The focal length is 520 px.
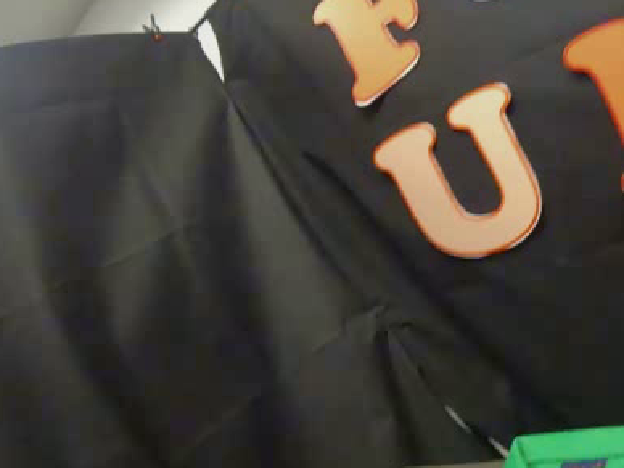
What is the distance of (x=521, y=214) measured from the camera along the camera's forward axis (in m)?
0.813

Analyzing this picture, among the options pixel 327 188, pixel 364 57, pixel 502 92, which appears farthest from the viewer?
pixel 327 188

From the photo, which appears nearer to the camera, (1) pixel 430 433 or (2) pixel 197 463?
(2) pixel 197 463

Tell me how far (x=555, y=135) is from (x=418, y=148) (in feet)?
0.813

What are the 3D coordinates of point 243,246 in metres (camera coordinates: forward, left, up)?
(1.036, 0.141, -0.027)

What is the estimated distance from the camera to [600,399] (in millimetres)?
853

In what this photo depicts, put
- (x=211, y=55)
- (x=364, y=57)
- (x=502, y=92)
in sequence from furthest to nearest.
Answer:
(x=211, y=55)
(x=364, y=57)
(x=502, y=92)

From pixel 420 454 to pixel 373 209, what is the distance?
0.582 metres

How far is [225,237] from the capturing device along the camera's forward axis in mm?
1017

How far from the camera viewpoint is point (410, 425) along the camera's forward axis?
99.9cm

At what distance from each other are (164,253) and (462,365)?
2.121ft

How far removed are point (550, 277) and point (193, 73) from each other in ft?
2.986

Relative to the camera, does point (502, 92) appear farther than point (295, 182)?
No

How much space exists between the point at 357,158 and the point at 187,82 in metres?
0.454

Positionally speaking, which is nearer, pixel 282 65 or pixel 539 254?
pixel 539 254

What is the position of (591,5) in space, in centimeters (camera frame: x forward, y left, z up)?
(65.2, -38.5, 42.5)

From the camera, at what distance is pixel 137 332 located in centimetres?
84.4

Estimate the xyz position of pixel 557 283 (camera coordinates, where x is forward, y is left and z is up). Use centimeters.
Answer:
(81.4, -41.9, -9.9)

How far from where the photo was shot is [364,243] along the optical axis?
3.373ft

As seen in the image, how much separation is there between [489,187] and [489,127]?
118 mm

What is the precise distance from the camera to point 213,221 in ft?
3.333

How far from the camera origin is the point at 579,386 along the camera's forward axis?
874mm

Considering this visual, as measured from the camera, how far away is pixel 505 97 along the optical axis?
779 mm
